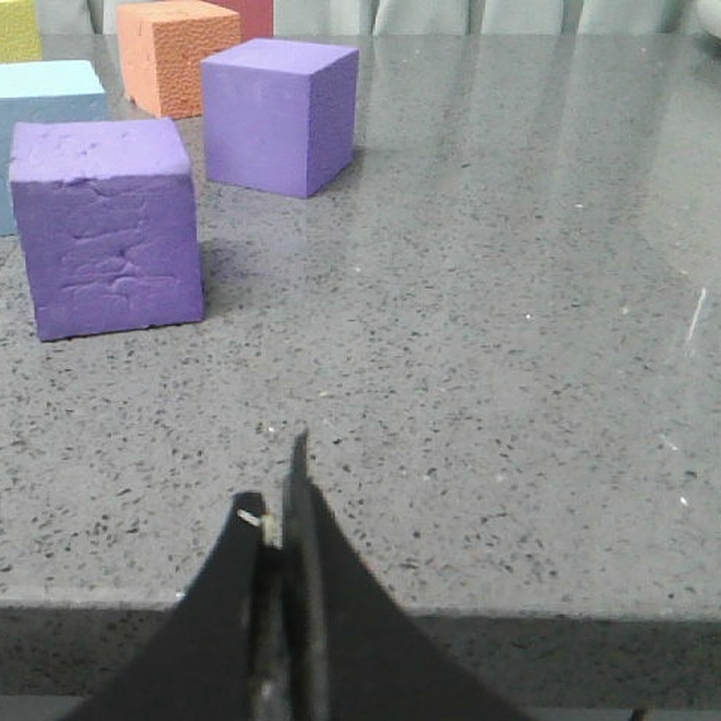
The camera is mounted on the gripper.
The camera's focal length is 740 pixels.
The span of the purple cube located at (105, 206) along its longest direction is 8.1 centimeters.
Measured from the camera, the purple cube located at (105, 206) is 24.2 centimeters away.
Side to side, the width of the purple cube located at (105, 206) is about 5.7 centimeters.
